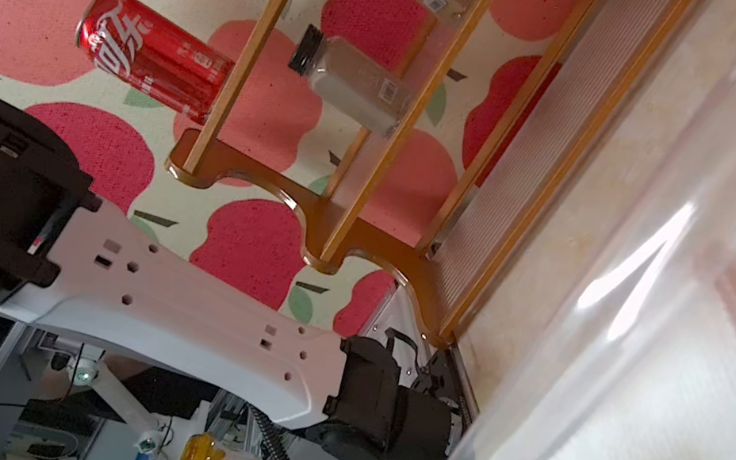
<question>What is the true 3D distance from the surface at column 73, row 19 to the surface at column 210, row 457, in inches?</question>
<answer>Straight line: 23.8 inches.</answer>
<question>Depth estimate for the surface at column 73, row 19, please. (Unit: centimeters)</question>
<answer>Maybe 64.2 centimeters.</answer>
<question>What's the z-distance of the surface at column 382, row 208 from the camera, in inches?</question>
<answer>Its depth is about 29.0 inches.</answer>
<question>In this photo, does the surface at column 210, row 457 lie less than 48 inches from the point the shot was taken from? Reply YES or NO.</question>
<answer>YES.</answer>
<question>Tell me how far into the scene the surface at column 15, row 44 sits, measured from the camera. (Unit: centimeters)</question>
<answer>About 65.0 centimeters from the camera.</answer>
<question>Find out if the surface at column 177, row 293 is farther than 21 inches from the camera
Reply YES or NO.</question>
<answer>NO.</answer>
